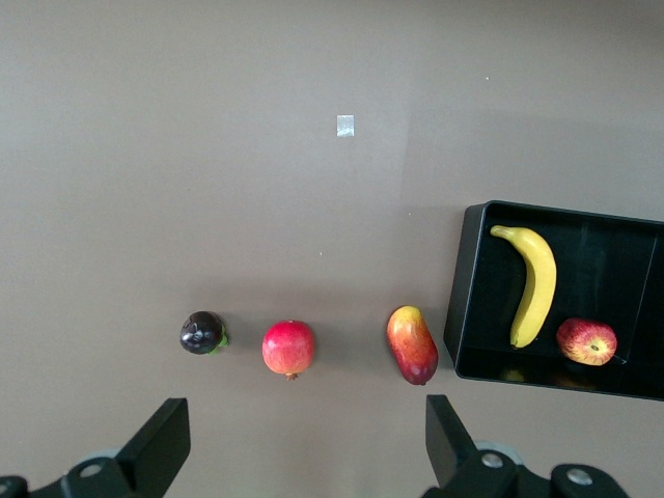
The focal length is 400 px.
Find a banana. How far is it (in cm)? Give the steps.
Location: (526, 241)
Edges: (519, 227), (538, 332)
Size in the image = sqrt((538 - 519)^2 + (332 - 227)^2) = 107 px
Physical size ≈ 16.1 cm
Distance = focal length * physical size / size in the image = 400 * 16.1 / 107 = 60.2 cm
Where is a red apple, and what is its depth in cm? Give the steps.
Location: (586, 341)
Edges: (581, 362), (591, 319)
Size in the image = sqrt((591 - 581)^2 + (362 - 319)^2) = 44 px
Physical size ≈ 6.4 cm
Distance = focal length * physical size / size in the image = 400 * 6.4 / 44 = 58.2 cm
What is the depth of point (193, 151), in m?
0.590
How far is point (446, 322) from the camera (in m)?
0.630
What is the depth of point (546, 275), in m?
0.583
